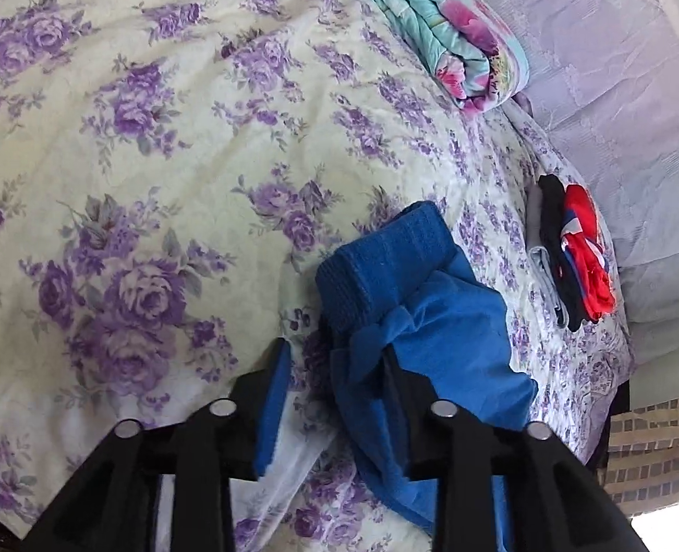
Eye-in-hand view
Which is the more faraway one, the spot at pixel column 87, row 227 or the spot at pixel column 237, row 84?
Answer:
The spot at pixel column 237, row 84, I'd say.
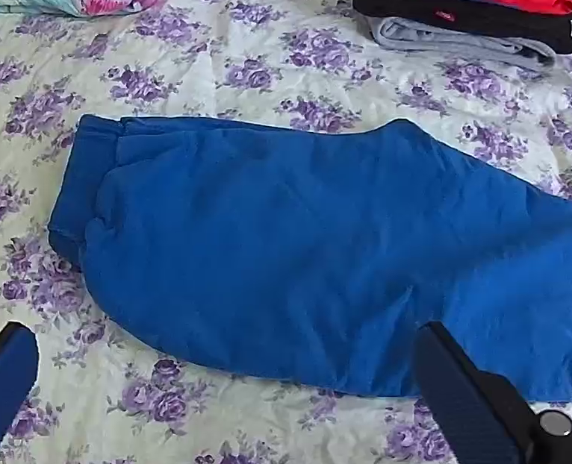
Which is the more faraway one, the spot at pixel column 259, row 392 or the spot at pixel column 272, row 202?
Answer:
The spot at pixel column 272, row 202, I'd say.
